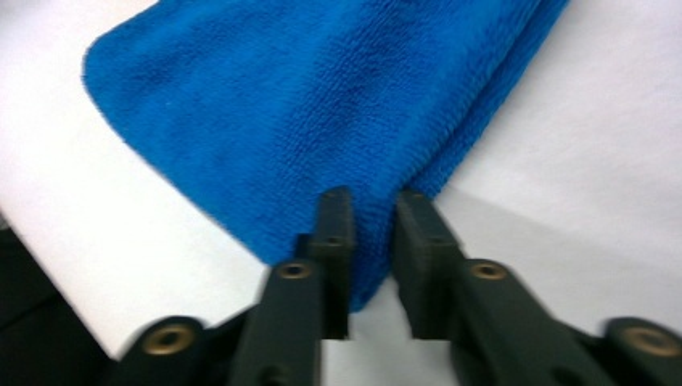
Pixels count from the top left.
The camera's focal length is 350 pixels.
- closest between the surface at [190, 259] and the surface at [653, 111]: The surface at [653, 111].
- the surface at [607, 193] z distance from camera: 10.0cm.
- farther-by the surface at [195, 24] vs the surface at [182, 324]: 10.0cm.
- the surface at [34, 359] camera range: 15.4cm.
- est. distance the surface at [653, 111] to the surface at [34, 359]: 25.4cm.
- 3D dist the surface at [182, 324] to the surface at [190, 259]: 8.0cm.
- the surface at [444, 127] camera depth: 9.6cm.
